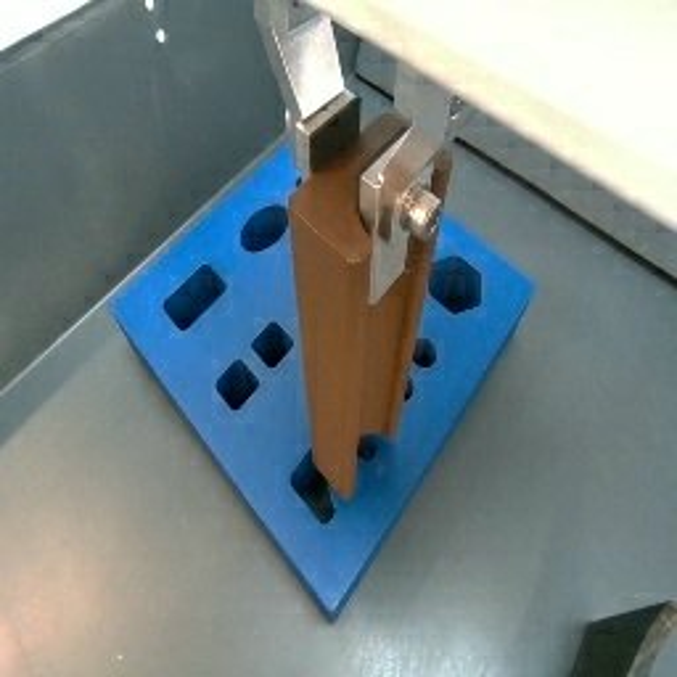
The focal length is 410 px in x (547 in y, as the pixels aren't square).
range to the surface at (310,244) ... 12.4 cm
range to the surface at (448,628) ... 26.1 cm
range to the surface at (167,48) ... 34.5 cm
